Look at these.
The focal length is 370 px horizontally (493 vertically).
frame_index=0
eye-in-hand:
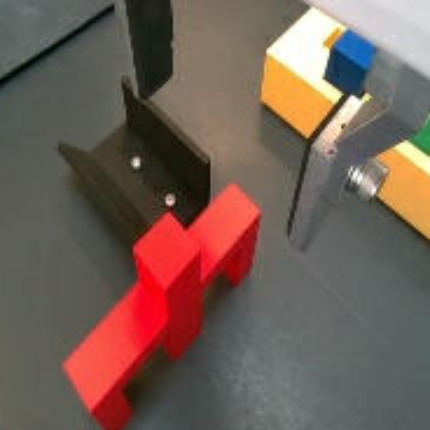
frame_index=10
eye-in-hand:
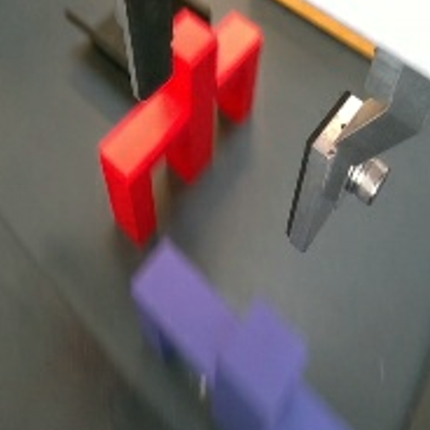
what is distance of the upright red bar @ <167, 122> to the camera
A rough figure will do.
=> 0.26 m
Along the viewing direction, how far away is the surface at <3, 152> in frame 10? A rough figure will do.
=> 0.33 m
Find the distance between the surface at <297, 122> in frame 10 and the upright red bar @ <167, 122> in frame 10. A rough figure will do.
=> 0.15 m
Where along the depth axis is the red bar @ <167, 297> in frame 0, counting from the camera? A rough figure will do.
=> 0.22 m
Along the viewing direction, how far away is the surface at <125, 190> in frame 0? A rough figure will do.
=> 0.36 m
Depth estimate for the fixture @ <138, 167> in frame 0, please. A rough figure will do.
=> 0.37 m
